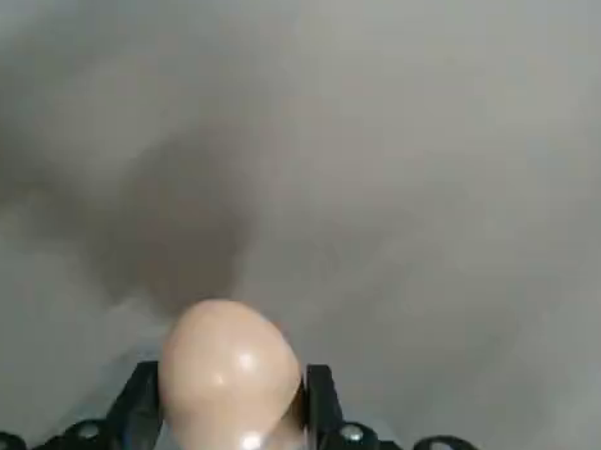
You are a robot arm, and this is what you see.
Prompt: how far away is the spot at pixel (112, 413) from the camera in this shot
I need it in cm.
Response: 11 cm.

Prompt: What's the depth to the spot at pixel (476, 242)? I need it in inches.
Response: 9 in.

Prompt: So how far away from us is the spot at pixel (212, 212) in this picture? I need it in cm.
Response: 17 cm.

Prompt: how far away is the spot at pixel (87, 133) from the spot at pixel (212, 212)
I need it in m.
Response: 0.05 m.

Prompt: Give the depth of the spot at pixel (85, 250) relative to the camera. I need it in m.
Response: 0.16 m.

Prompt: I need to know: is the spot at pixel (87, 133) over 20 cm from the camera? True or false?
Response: False.

